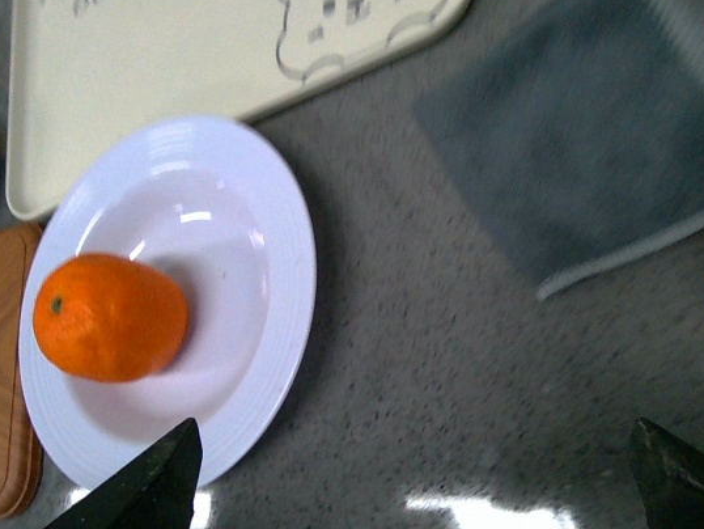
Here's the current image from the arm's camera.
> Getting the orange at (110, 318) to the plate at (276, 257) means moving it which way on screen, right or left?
right
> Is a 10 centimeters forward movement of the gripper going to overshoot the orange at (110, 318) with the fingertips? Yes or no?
no
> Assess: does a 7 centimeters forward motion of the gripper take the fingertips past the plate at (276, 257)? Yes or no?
no
